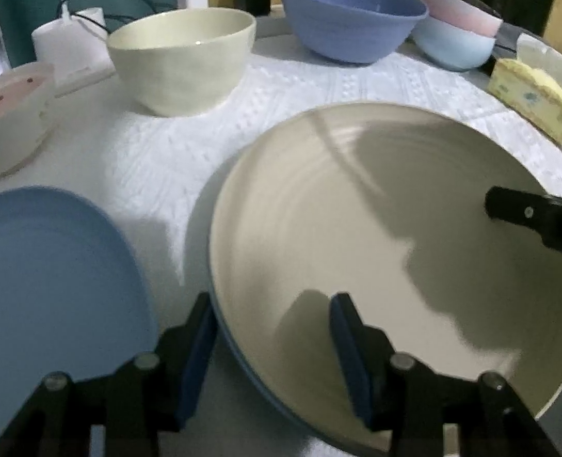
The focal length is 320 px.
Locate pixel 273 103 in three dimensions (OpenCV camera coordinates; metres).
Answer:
(-0.006, -0.102, 0.244)

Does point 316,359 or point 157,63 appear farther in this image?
point 157,63

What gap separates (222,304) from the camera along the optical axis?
10.7 centimetres

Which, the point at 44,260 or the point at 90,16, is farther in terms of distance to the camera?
the point at 90,16

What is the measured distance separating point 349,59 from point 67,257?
299 millimetres

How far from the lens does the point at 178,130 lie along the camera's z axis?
8.53 inches

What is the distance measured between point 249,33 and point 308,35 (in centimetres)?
10.5

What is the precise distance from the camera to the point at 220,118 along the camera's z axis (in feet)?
0.746

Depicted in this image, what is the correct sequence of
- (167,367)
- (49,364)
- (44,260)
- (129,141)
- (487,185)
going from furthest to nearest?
(129,141) > (487,185) > (44,260) > (49,364) > (167,367)

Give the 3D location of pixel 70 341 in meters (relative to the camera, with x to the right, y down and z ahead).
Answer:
(-0.094, 0.052, 0.113)

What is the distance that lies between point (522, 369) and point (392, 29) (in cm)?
27.9

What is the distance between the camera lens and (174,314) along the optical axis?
13.2cm

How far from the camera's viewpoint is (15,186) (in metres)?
0.172

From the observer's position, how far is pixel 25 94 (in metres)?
0.197

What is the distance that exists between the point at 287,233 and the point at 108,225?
0.280 feet

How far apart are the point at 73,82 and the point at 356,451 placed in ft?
1.231

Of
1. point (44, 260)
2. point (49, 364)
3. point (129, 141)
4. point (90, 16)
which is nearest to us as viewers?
point (49, 364)

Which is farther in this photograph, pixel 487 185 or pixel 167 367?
pixel 487 185

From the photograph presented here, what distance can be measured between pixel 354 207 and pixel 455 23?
287 millimetres

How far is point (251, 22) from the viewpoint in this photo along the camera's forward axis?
20.9 cm

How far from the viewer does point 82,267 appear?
0.134 meters

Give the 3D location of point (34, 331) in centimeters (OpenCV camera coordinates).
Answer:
(-11.8, 5.0, 11.2)

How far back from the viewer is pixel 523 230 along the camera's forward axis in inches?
5.79
